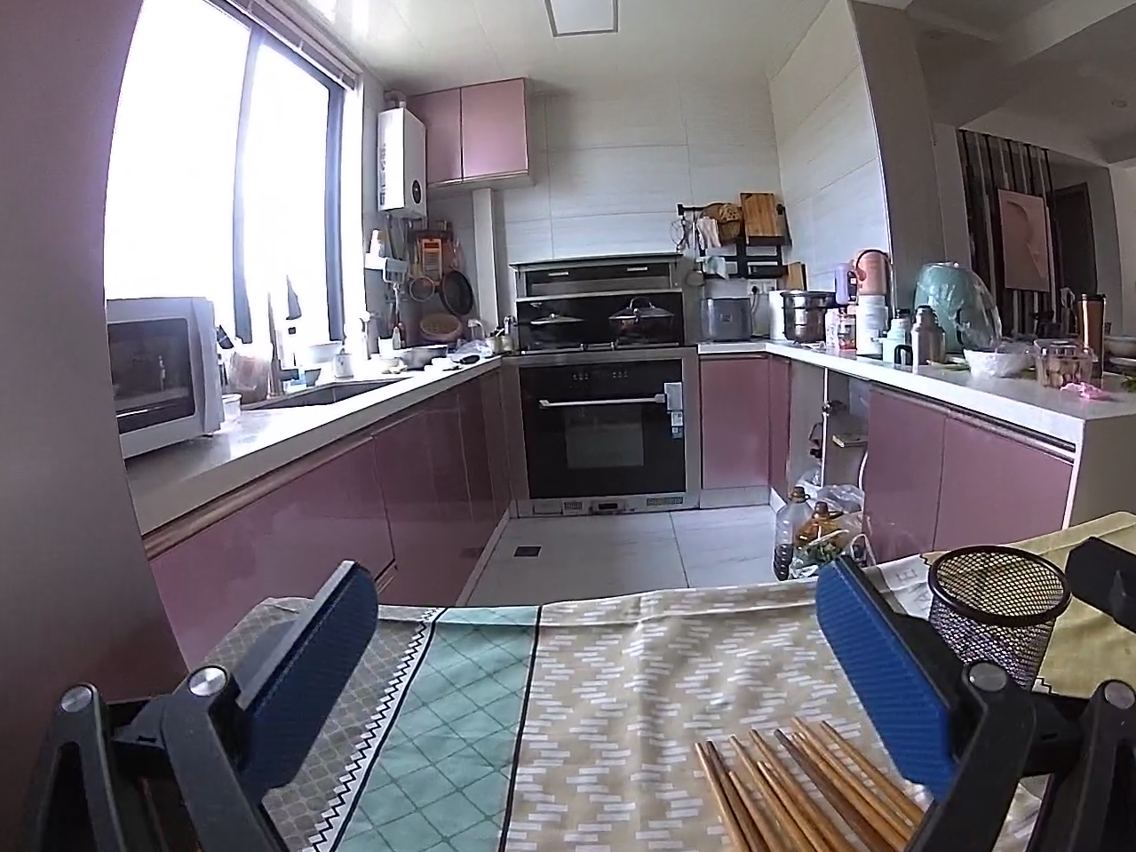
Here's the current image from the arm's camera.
**Quick one: is the built-in oven at (603, 426) under 120 cm wide? True or false?**
True.

**Estimate how far from the lens the microwave is. Give it in centimeters. Round it. Digits only.**
69

**Depth reading at the built-in oven at (603, 426) (centimeters)? Round it. Digits only.**
255

